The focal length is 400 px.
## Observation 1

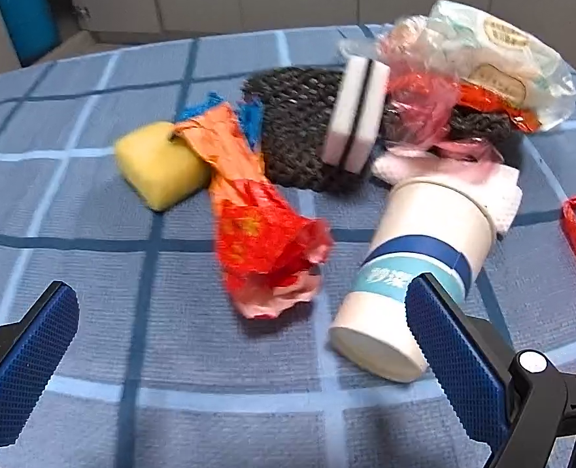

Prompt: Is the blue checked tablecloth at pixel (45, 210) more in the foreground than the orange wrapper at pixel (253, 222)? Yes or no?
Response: no

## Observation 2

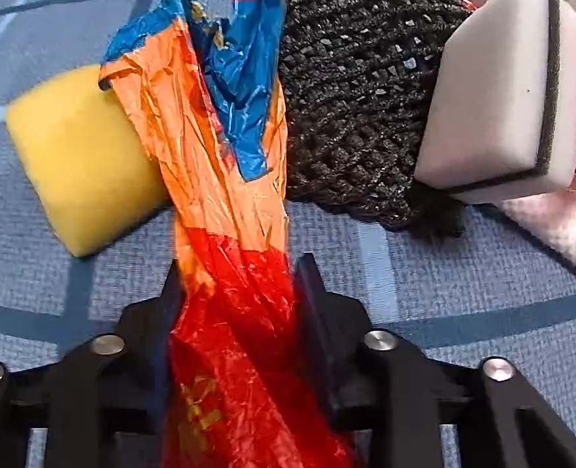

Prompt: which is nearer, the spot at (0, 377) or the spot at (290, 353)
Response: spot at (0, 377)

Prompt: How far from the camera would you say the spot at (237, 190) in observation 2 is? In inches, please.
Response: 4.3

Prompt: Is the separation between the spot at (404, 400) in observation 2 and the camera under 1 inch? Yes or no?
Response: no

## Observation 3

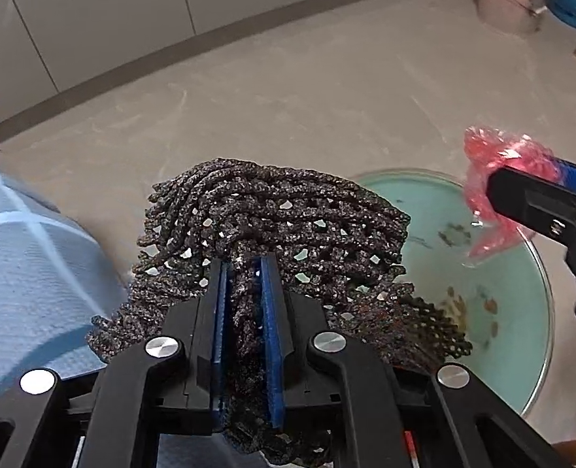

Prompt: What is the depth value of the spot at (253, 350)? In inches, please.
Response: 4.3

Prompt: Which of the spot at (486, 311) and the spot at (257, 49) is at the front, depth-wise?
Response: spot at (486, 311)

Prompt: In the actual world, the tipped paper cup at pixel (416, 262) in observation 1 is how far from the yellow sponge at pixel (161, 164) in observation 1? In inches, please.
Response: 7.2

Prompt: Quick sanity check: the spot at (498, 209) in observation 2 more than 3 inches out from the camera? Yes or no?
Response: yes

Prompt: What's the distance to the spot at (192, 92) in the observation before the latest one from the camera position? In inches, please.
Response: 4.2

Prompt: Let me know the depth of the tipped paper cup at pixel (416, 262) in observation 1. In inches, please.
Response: 7.0

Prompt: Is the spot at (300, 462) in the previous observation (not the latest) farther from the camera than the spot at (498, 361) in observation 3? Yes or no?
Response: no

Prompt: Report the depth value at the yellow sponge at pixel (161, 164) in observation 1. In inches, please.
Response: 10.6

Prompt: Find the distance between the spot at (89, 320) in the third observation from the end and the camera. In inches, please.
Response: 8.8

